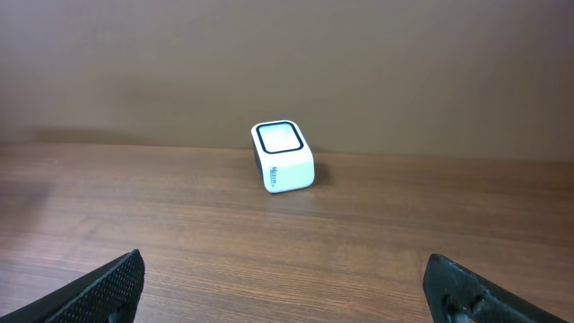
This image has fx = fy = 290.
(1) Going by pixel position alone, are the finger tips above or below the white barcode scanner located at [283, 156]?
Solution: Below.
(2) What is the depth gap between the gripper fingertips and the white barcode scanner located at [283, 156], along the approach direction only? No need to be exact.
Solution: 37 centimeters.
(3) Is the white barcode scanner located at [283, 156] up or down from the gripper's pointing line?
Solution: Down.
